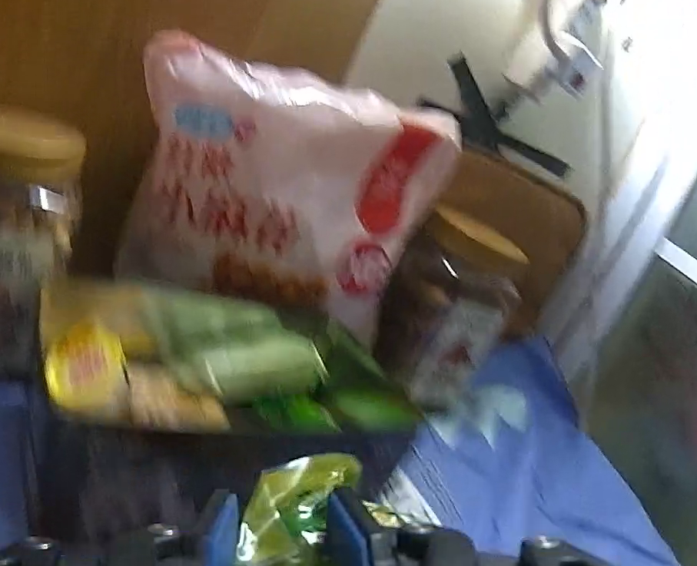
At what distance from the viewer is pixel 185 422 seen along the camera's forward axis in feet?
0.71

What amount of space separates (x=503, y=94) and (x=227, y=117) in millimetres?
282

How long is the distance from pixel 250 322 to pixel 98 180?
0.15 meters

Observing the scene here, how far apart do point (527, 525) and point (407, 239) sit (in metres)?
0.25

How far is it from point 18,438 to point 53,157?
0.16m

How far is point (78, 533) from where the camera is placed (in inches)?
8.59

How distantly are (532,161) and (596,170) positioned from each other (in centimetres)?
12.3

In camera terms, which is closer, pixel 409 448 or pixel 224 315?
pixel 409 448

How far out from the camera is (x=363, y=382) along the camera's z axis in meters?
0.35

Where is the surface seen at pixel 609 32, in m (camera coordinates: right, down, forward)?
(0.286, -0.281, 0.536)

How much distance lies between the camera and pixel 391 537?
0.10 metres

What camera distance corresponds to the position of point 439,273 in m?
0.45

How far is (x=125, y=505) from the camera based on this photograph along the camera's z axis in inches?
8.82

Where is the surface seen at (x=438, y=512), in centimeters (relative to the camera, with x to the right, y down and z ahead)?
(6.5, 15.6, 36.8)

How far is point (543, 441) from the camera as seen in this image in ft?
1.68

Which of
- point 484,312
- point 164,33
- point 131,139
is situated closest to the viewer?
point 164,33

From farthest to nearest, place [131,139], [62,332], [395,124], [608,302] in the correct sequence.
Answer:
1. [608,302]
2. [395,124]
3. [131,139]
4. [62,332]

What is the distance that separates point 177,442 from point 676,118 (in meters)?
0.67

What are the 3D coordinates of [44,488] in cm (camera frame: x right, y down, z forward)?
(-12.7, 8.3, 20.3)

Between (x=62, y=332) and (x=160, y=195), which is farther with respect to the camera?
(x=160, y=195)

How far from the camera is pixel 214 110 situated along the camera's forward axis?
0.34 metres

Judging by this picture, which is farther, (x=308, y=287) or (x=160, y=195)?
(x=308, y=287)

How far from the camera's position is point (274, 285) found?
1.243ft
